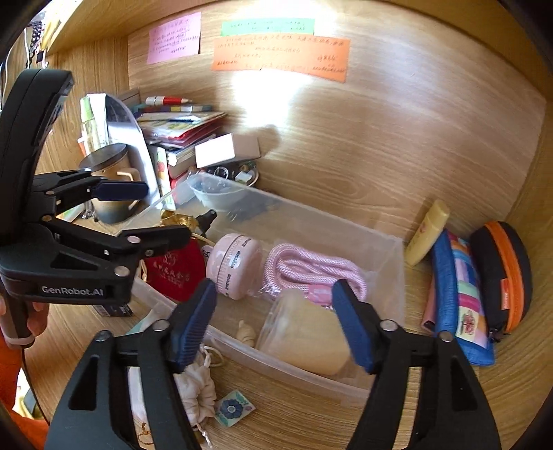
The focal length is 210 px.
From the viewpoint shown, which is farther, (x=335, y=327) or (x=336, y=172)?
(x=336, y=172)

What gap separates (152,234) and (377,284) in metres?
0.223

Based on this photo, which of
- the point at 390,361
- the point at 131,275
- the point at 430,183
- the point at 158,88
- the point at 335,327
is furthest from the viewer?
the point at 158,88

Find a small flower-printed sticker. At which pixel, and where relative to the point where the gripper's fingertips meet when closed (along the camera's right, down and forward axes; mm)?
[233,408], offset (-33, 110, -2)

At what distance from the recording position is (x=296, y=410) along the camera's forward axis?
0.453 feet

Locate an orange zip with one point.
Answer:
(514,273)

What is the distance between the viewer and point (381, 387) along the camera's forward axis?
4.4 cm

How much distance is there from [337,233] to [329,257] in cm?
2.9

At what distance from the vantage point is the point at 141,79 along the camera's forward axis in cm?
31.4

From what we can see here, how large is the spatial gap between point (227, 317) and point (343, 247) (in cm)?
14.8

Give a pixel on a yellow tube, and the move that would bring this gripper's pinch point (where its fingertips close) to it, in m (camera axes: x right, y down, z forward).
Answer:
(429, 232), offset (0.207, -0.033, 0.101)

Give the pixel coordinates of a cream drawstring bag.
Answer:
(194, 388)

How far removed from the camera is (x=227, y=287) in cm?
17.8

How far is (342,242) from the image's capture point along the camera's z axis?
9.07 inches

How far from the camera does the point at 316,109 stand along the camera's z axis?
25.4 centimetres

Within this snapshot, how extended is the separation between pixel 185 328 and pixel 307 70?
0.984 ft

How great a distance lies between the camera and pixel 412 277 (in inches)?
10.08

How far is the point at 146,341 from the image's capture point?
2.37 inches

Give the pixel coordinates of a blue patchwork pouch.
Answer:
[460,294]

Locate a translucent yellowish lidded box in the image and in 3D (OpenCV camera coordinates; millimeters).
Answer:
(308, 336), at (24, 73, 133)

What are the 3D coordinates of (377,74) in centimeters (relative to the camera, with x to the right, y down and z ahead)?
(13.0, -19.1, 18.8)

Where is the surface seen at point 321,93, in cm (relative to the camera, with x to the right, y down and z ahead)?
(6.4, -18.0, 23.7)

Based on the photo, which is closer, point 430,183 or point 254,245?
point 254,245
